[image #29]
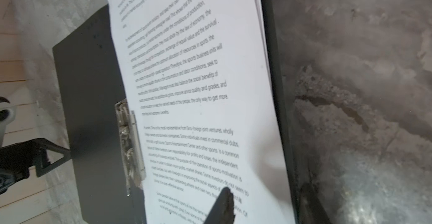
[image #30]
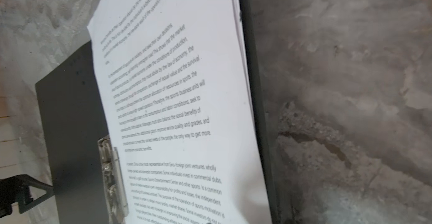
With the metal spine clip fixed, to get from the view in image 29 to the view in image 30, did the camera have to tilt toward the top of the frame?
yes
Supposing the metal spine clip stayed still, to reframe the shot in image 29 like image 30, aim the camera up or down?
up
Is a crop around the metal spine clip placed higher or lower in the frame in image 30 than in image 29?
lower
